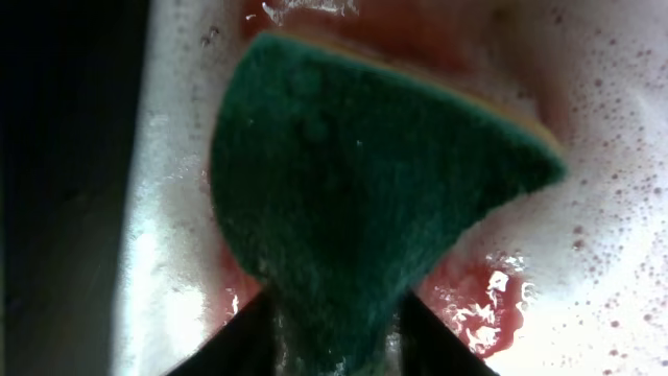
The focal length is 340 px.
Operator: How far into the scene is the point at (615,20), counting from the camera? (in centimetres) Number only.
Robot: 7.6
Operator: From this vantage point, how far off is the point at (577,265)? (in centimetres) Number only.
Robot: 9.5
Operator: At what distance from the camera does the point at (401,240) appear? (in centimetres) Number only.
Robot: 8.0
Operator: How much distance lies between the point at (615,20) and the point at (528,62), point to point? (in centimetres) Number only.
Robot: 2.0
